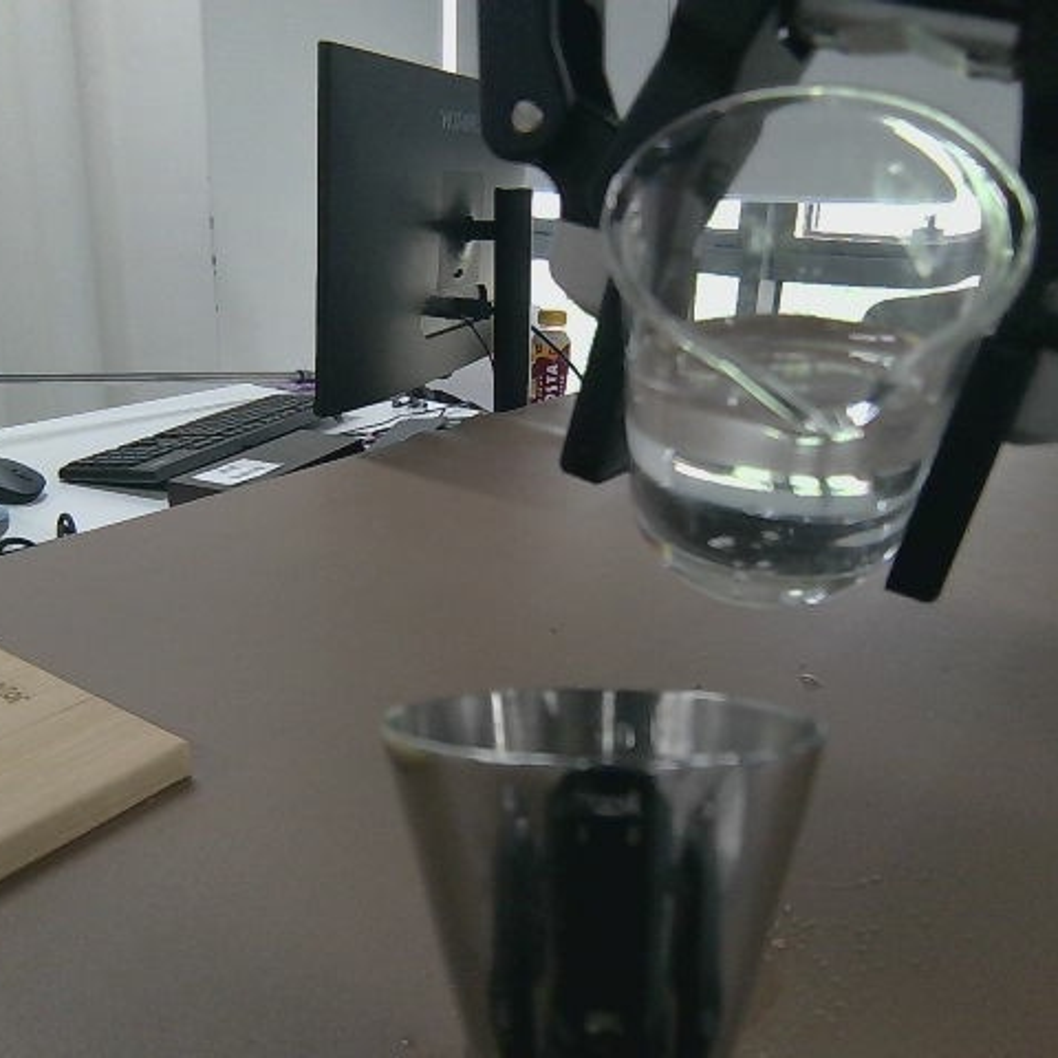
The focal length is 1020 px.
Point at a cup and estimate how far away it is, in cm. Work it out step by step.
Pixel: (816, 247)
Opposite edges: (662, 557), (883, 96)
Size in pixels = sqrt((883 - 662)^2 + (557 - 96)^2) = 511 px
Physical size: about 7.0 cm
Depth = focal length * physical size / size in pixels = 1020 * 7.0 / 511 = 14.0 cm
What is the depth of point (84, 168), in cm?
241.8
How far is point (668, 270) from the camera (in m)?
0.14
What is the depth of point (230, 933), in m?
0.35
